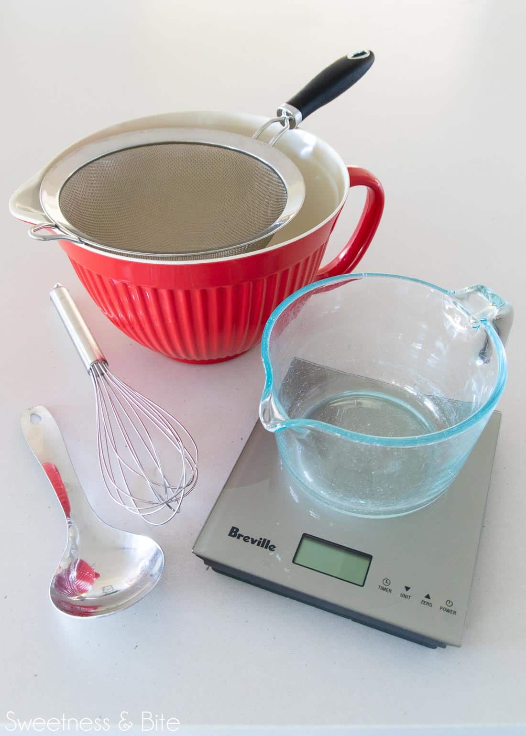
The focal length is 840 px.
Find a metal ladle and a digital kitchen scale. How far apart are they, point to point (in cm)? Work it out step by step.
Metal ladle: at (91, 540), depth ≈ 57.5 cm
Digital kitchen scale: at (352, 548), depth ≈ 55.7 cm
Difference in the image plane ≈ 17.7 cm
Depth difference = 57.5 − 55.7 = 1.8 cm
Distance = √(difference in the image plane² + depth difference²) = √(17.7² + 1.8²) = 17.8 cm
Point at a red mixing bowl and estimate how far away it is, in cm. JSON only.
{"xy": [230, 283], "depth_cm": 58.8}
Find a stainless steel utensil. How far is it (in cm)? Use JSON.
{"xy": [186, 183], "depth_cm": 69.3}
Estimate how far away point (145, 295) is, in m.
0.594
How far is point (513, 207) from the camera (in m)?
0.897
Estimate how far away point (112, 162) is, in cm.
67.0
